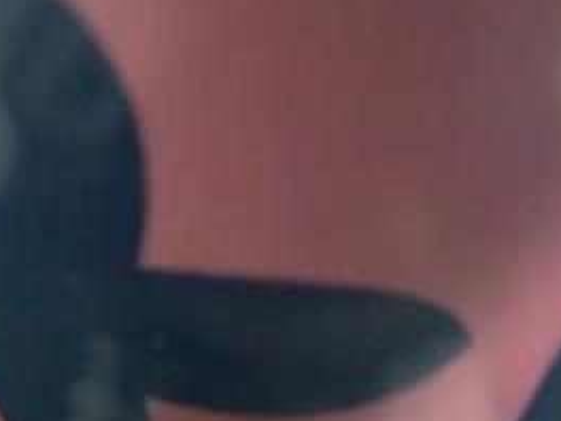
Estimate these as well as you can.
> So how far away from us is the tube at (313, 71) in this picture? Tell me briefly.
Roughly 45 mm.
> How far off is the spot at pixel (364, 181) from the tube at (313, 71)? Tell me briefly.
Roughly 8 mm.
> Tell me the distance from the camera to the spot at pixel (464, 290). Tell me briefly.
Roughly 59 mm.
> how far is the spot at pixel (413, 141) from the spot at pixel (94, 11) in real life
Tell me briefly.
Somewhere around 19 mm.
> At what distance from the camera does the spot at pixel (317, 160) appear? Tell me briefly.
Looks like 49 mm.
